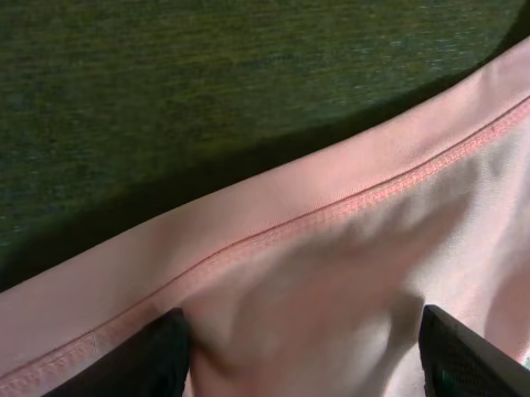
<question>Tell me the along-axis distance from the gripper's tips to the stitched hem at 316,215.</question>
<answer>16 millimetres</answer>
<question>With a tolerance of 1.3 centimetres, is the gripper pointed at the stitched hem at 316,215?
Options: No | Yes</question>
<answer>No</answer>
